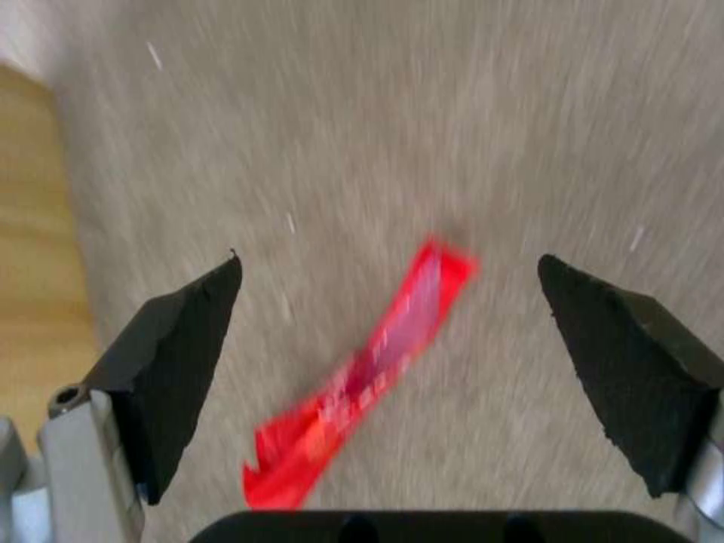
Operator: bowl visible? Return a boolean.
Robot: false
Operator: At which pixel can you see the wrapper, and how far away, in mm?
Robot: (362,385), 295 mm
